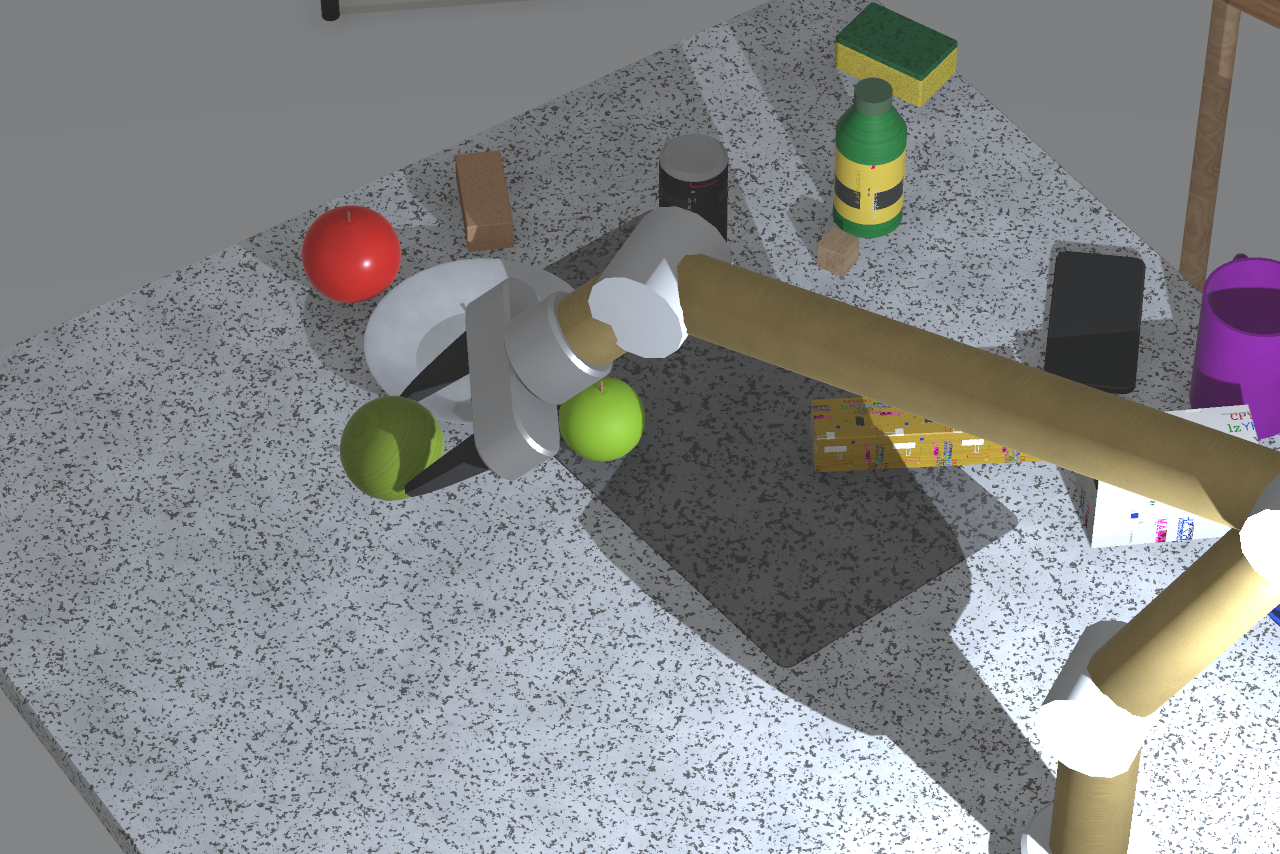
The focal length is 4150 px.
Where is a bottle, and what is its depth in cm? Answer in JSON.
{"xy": [869, 163], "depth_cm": 325.0}
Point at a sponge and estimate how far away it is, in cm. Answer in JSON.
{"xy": [896, 53], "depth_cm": 340.9}
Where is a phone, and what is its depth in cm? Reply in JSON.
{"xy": [1096, 320], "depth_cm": 323.2}
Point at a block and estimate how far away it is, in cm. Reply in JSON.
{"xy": [838, 252], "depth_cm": 326.4}
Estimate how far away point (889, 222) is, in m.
3.304
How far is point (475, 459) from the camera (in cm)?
283.4
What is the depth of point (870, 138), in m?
3.239
